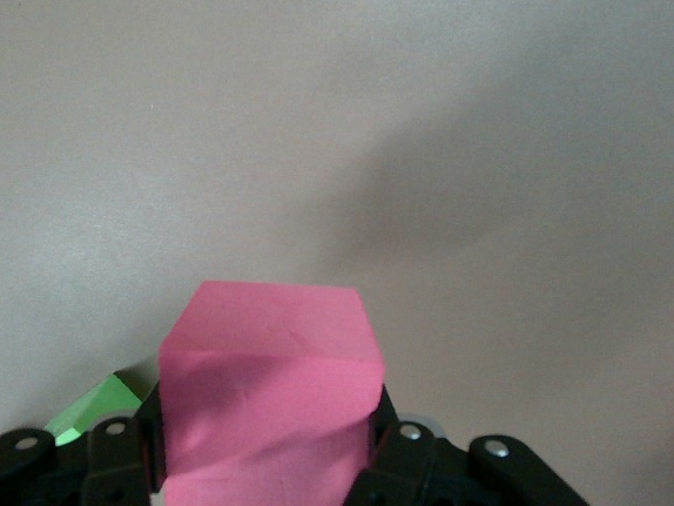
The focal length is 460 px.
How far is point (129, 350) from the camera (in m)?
0.320
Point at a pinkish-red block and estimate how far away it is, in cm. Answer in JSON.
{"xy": [273, 368], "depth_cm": 11.8}
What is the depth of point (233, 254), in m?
0.307
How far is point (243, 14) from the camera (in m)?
0.279
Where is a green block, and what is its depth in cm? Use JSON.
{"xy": [112, 397], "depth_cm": 30.6}
